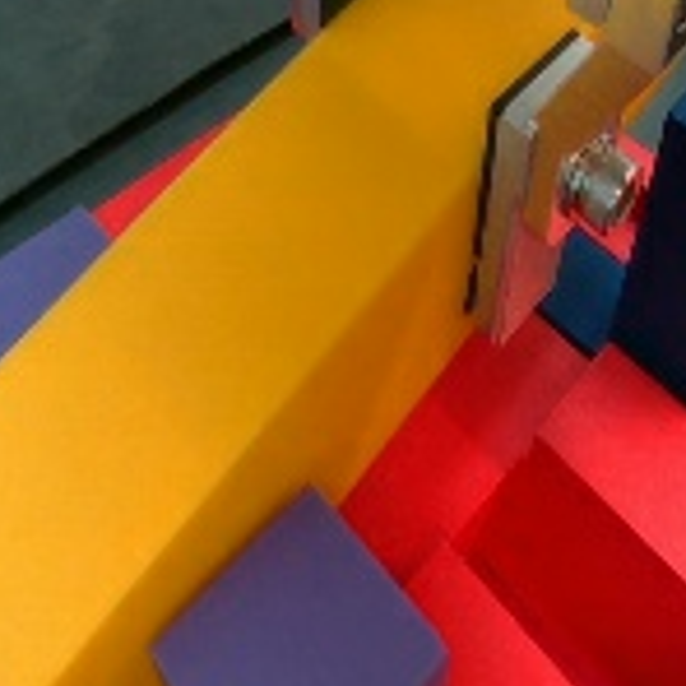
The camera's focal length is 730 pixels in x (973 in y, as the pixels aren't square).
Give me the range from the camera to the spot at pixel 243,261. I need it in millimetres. I'd say 106 millimetres.
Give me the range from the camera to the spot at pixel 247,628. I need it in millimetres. It's 101 millimetres away.
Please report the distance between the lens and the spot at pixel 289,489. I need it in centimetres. Looks like 11.1 centimetres.
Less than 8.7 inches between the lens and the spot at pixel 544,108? Yes.
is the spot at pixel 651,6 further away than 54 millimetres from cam Yes.
